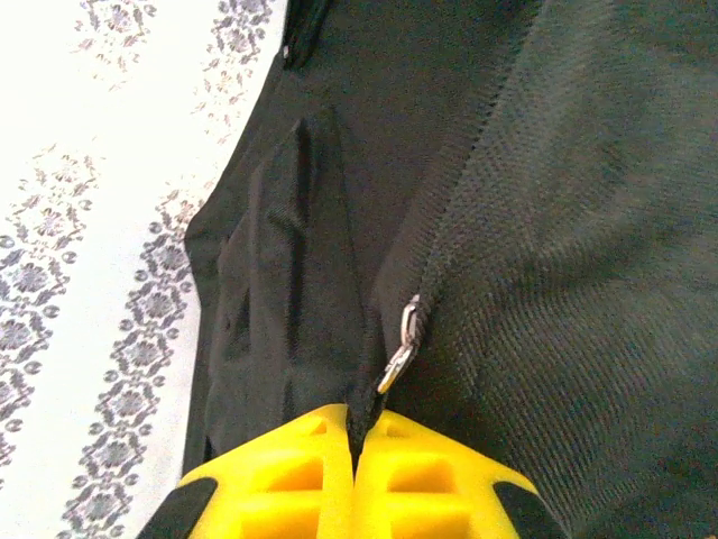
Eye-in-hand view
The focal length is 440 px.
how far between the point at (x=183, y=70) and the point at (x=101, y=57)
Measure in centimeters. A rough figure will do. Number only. 9
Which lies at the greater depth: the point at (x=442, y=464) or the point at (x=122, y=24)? point at (x=122, y=24)
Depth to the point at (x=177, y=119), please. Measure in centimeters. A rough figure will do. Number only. 54
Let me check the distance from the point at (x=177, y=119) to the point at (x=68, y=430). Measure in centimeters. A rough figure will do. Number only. 38
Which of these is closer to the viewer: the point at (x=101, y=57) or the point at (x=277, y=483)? point at (x=277, y=483)
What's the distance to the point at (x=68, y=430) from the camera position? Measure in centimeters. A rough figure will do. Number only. 48
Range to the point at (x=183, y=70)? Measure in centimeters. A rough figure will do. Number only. 54
